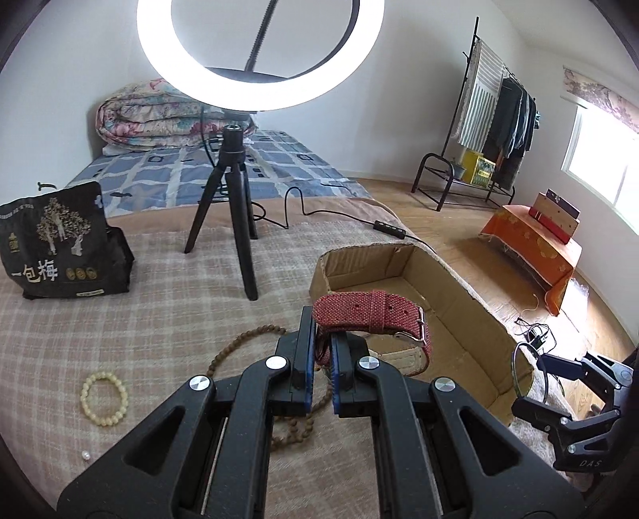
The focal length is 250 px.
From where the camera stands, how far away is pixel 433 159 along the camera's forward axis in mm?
1794

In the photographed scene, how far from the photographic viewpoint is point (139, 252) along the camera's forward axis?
0.988 feet

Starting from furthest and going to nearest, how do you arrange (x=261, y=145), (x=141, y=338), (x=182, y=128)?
(x=261, y=145) → (x=182, y=128) → (x=141, y=338)

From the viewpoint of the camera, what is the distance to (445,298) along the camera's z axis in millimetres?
301

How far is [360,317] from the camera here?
92 millimetres

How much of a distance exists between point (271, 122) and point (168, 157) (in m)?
0.860

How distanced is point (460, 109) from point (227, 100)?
1892 mm

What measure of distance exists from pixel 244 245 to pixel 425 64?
2.091 metres

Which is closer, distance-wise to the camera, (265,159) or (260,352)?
(260,352)

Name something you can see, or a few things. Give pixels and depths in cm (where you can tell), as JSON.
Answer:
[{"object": "black snack bag", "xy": [60, 244]}, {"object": "cardboard box", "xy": [471, 304], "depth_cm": 26.6}, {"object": "red woven watch strap", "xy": [370, 319], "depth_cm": 9.0}]

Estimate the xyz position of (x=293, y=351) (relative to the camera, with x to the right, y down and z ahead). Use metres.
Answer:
(-0.010, 0.036, 0.084)

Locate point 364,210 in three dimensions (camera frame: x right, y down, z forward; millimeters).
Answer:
(104, -94, 559)

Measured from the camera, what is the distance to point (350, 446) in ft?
0.539

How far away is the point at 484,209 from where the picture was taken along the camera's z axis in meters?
2.131

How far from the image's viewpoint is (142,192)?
47.1 centimetres

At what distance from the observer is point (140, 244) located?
1.037 ft

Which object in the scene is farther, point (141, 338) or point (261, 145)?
point (261, 145)

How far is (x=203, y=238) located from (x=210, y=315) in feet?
0.518
